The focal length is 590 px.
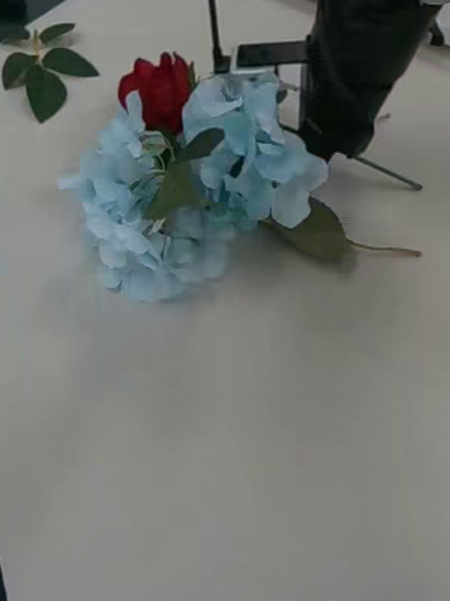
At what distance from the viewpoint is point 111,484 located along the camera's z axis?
0.386m

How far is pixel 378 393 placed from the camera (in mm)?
450

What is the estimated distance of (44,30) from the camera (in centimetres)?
64.0

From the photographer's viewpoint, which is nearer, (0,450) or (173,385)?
(0,450)

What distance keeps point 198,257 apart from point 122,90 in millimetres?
178

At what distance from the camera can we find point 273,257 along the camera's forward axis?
1.685ft

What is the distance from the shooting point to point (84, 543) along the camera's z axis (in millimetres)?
364

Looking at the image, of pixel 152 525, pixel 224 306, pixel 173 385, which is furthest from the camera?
pixel 224 306

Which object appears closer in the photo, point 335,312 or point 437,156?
point 335,312

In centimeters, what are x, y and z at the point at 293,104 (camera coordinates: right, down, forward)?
(7.7, -22.1, 64.7)

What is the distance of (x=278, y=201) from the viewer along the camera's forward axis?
1.506ft

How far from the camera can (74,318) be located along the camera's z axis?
45.1 cm

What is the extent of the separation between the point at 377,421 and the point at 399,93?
0.438 metres

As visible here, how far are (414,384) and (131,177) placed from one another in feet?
0.886

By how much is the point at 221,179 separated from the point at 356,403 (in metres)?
0.207

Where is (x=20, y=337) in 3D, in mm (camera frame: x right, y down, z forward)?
(-147, 26, 436)

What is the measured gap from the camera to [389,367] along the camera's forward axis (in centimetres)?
46.5

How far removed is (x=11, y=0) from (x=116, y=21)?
1.501 metres

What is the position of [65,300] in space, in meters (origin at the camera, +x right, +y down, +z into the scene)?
(-0.121, -0.001, 0.459)

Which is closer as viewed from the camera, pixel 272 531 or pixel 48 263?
pixel 272 531

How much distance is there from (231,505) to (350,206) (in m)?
0.310

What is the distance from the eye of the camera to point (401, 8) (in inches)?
15.31

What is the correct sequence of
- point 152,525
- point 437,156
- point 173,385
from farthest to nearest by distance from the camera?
1. point 437,156
2. point 173,385
3. point 152,525
